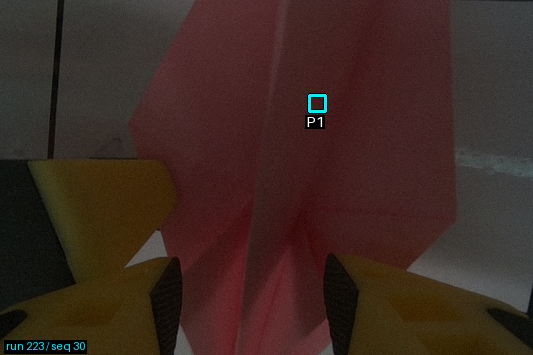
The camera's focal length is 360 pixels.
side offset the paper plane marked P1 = right: 2.2cm
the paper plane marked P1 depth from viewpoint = 11.8cm
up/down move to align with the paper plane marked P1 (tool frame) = up: 3.1cm
